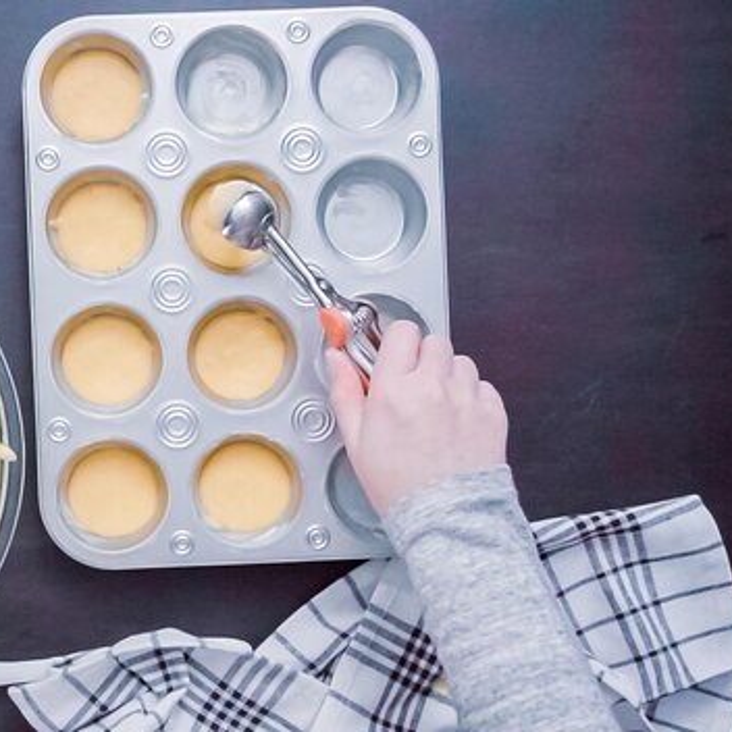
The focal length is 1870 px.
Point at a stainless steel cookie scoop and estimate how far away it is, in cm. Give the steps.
Position in the image: (331, 304)
Edge pixels: (236, 198), (375, 362)
Size in the image = √((375 − 236)² + (362 − 198)²) = 215 px
Real size ≈ 13.3 cm
Distance from the camera = focal length × real size ÷ size in the image = 1870 × 13.3 ÷ 215 = 115.7 cm
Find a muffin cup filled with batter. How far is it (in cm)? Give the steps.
Position in the image: (100, 223)
Edge pixels: (46, 227), (154, 219)
Size in the image = √((154 − 46)² + (227 − 219)²) = 108 px
Real size ≈ 6.9 cm
Distance from the camera = focal length × real size ÷ size in the image = 1870 × 6.9 ÷ 108 = 119.5 cm
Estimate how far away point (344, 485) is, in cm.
120.3
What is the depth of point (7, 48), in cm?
120.2
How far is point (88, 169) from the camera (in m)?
1.172
